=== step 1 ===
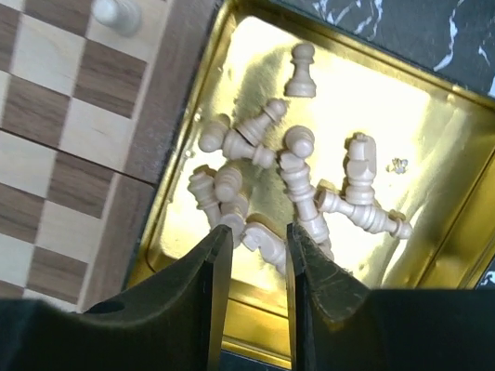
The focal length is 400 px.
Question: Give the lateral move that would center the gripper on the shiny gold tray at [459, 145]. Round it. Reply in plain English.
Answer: 11 cm to the right, more or less.

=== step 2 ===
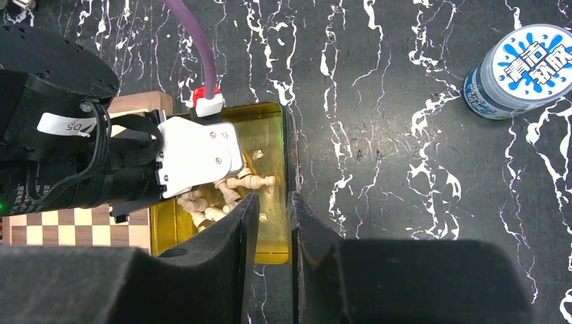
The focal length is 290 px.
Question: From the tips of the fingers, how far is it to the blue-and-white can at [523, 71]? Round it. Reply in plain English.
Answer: approx 23 cm

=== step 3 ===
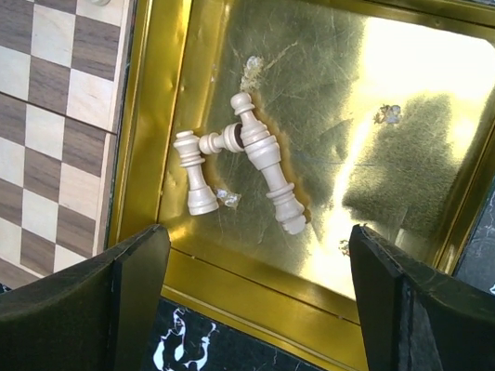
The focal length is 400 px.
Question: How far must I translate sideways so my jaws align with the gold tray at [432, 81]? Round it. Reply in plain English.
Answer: From here, 8 cm to the right.

